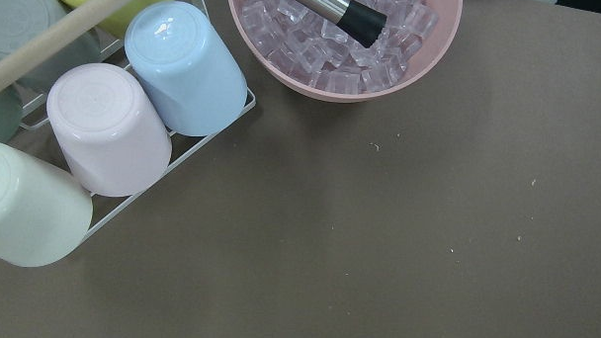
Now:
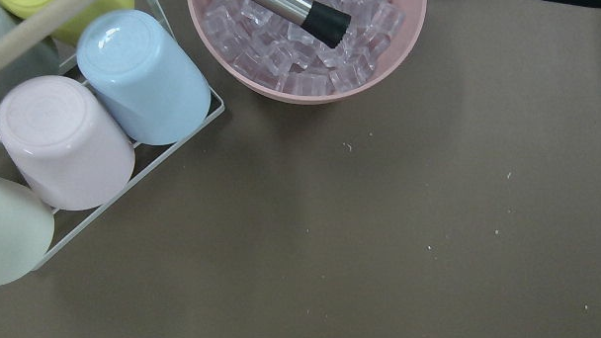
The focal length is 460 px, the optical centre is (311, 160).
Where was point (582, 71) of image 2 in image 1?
out of view
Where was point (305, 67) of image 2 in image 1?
[338, 66]
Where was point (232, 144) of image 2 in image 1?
[261, 138]
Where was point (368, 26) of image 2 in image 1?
[401, 26]
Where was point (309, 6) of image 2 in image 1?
[346, 4]
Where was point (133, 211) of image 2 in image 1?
[163, 200]
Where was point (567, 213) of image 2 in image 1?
[591, 221]
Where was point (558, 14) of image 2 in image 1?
[589, 22]
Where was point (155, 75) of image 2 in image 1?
[200, 67]
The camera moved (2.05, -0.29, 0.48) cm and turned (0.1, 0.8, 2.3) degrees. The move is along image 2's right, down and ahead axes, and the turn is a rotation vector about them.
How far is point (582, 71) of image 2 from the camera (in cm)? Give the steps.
In image 1: out of view, so can't triangulate
Depth ≈ 49.6 cm
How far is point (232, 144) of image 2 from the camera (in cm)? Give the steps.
In image 1: (261, 138)
Lens distortion: small
With the camera's turn undone = (261, 138) rotated by (-0.1, -0.8, -2.3) degrees = (254, 141)
Parallax in x = 254 − 232 = 22 px
Pixels from centre = 254 − 311 = -57 px
Depth = (focal length × move right − pixels from centre × move ahead) / parallax = (460 × 2.05 − (-57) × 0.48) / 22 = (943 − (-27.36)) / 22 = 970.36 / 22 = 44.1 cm
